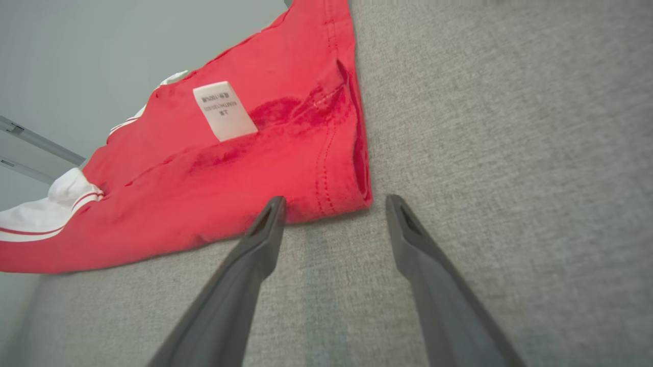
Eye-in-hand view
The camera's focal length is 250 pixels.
**Question:** Between the surface at x=156, y=337 and the surface at x=199, y=57, which is nearer the lens?
**Answer:** surface at x=156, y=337

**Question:** quick q: the surface at x=411, y=28 under 7.7 centimetres from the cam? (Y/N)
**Answer:** N

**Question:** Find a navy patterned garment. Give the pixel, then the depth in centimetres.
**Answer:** Not in frame

**Question:** Tell me which of the red jersey garment at x=255, y=168 and the surface at x=479, y=171 sits nearer to the lens.
**Answer:** surface at x=479, y=171

**Question:** Can you measure the white rectangular care label at x=224, y=109 to the surface at x=134, y=280? Report lengths in centimetres. Just the number.
**Answer:** 13.1

